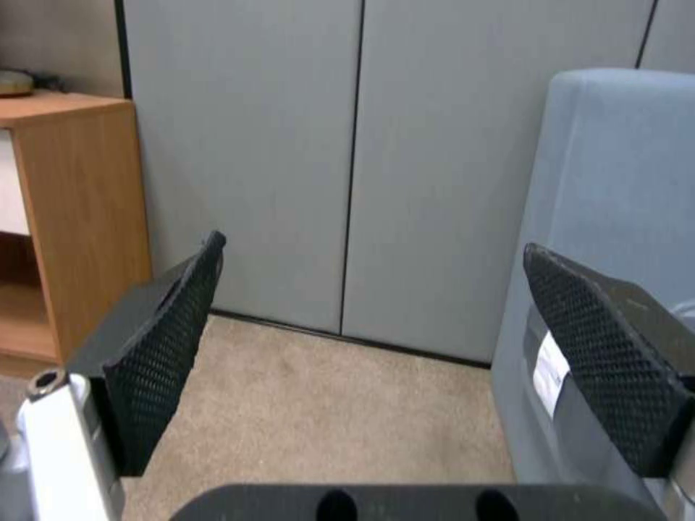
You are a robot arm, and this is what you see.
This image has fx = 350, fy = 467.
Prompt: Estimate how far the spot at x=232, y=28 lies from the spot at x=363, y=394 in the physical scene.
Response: 0.693 meters.

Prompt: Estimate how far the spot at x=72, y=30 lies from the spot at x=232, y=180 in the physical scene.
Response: 0.448 meters.

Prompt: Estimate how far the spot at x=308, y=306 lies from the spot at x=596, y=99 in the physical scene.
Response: 0.710 meters.

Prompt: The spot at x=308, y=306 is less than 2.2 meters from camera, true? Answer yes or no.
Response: Yes.

